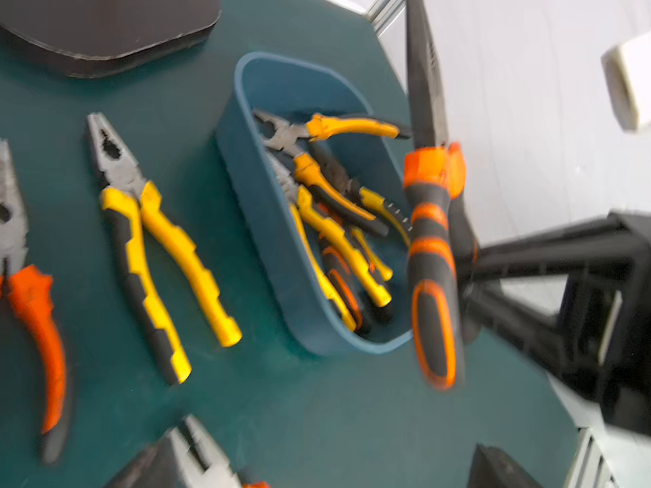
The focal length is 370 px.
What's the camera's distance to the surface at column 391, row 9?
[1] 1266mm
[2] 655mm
2

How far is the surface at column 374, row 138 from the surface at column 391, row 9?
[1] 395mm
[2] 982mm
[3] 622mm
1

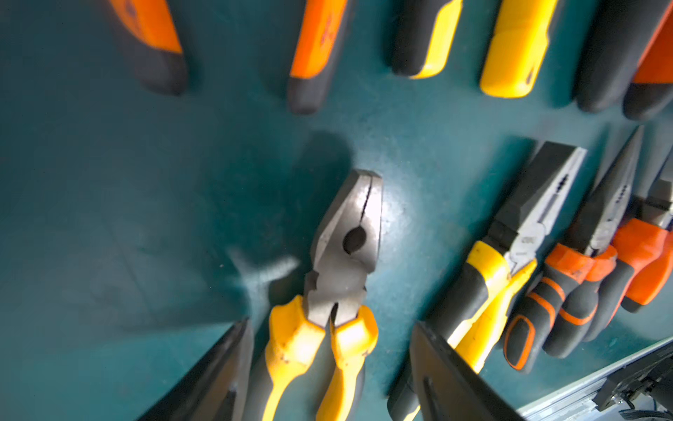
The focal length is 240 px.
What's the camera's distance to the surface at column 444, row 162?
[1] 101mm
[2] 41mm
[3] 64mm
1

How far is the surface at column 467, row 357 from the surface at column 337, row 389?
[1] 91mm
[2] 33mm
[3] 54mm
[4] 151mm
1

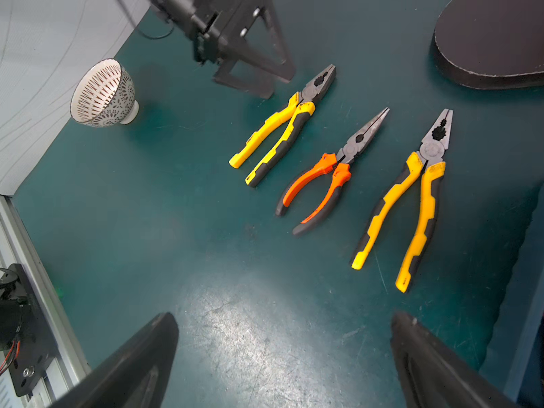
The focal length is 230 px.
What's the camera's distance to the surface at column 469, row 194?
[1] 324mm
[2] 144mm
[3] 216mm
3

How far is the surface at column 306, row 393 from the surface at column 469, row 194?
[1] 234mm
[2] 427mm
1

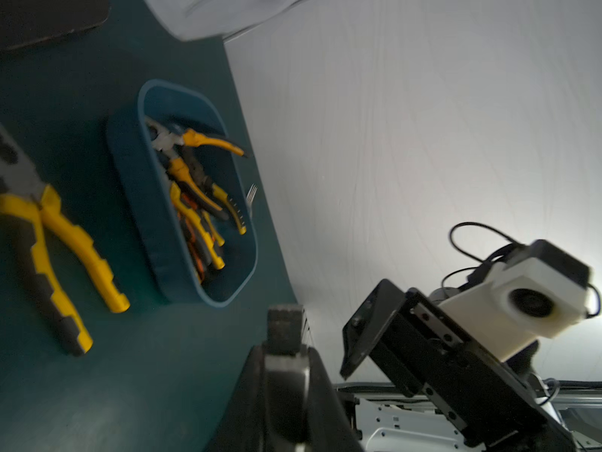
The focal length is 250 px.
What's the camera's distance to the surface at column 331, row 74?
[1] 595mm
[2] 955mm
1

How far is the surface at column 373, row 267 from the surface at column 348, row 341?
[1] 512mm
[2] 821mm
1

